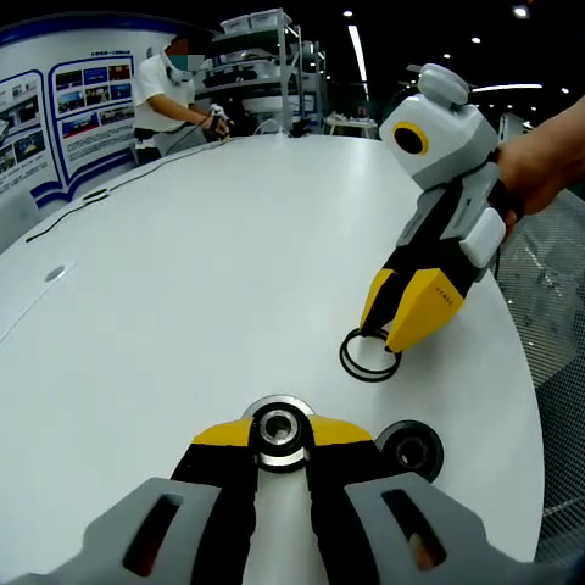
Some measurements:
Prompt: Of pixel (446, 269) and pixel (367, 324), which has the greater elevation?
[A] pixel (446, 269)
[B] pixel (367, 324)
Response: [A] pixel (446, 269)

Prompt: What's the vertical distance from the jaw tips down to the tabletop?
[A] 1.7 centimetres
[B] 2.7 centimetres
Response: [B] 2.7 centimetres

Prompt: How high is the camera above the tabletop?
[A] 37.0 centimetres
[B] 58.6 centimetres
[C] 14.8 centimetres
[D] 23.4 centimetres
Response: [C] 14.8 centimetres

